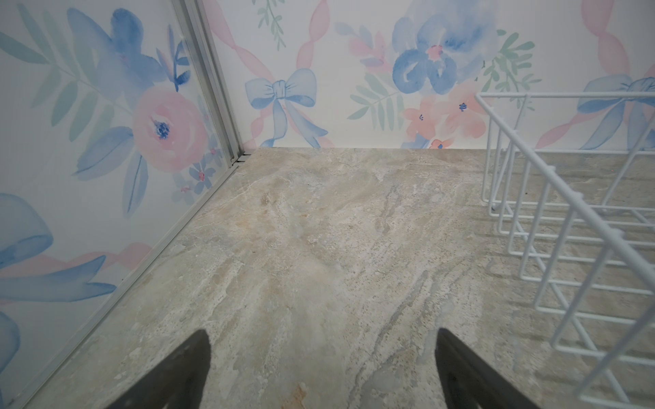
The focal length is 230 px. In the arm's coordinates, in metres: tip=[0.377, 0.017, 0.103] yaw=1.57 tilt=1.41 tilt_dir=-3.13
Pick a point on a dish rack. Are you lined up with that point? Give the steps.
Dish rack: pixel (583, 246)
Where the gripper would land, going straight down: below the picture
Offset right in the picture ≈ 0.261 m
Offset up in the picture ≈ 0.117 m
Picture right, in the arm's axes = (cos(yaw), sin(yaw)) = (cos(1.57), sin(1.57)) = (0.001, 1.000)
Picture up, in the arm's axes = (-sin(yaw), cos(yaw)) = (-1.000, 0.001)
Move = offset right × picture right + offset up × picture up = 0.261 × (0.001, 1.000) + 0.117 × (-1.000, 0.001) = (-0.117, 0.261) m
Goal = tip + move = (0.377, 0.017) + (-0.117, 0.261) = (0.260, 0.278) m
Distance to move = √((-0.117)² + 0.261²) = 0.286 m
Lined up (within 0.02 m)? 0.286 ≥ 0.02, so no
